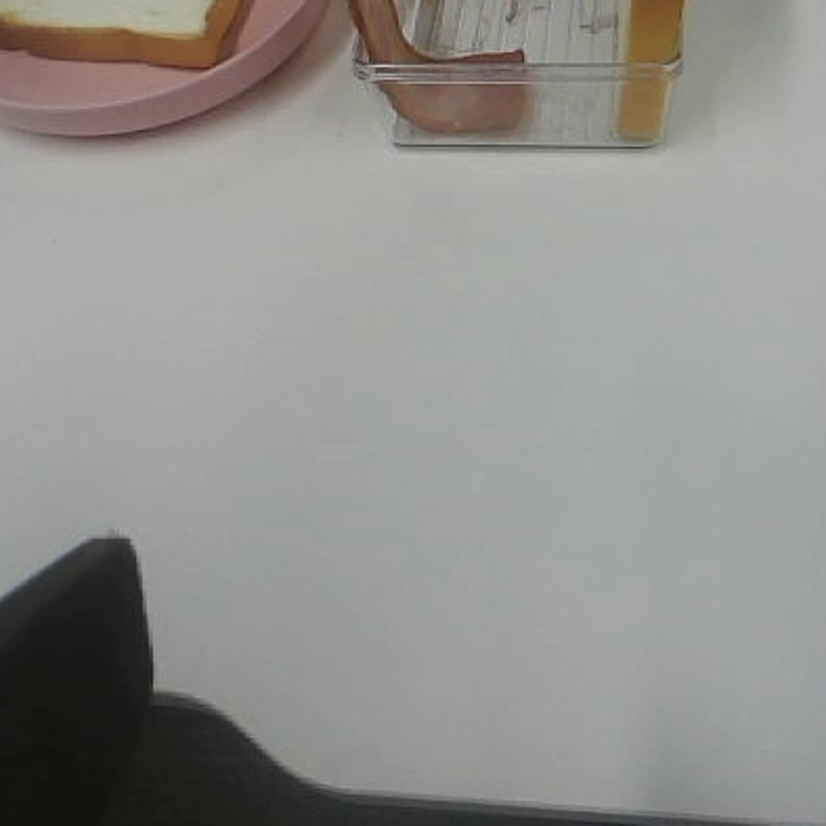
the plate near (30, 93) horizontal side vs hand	left
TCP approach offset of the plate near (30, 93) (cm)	38.5
